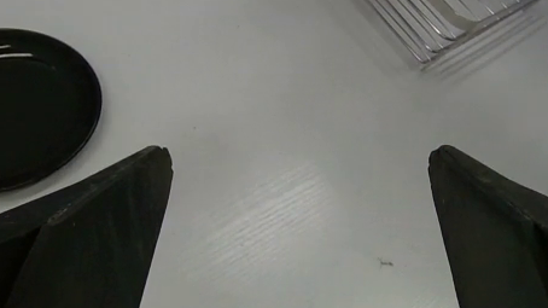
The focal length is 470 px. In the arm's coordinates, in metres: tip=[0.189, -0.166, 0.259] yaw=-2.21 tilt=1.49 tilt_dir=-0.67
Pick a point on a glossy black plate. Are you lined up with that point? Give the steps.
Glossy black plate: at (13, 93)
Where the gripper would land, going straight down: (214, 306)
Offset right in the image ≈ -0.184 m
Offset up in the image ≈ 0.152 m
Image right, in the arm's axes = (cos(yaw), sin(yaw)) = (cos(-2.21), sin(-2.21)) = (-0.597, -0.803)
Image up, in the arm's axes = (-sin(yaw), cos(yaw)) = (0.803, -0.597)
Move = offset right × image right + offset up × image up = -0.184 × (-0.597, -0.803) + 0.152 × (0.803, -0.597) = (0.232, 0.057) m
New position = tip + move = (0.189, -0.166) + (0.232, 0.057) = (0.421, -0.109) m
Distance to move = √(0.232² + 0.057²) = 0.239 m
Lined up (within 0.02 m)? 0.239 ≥ 0.02, so no
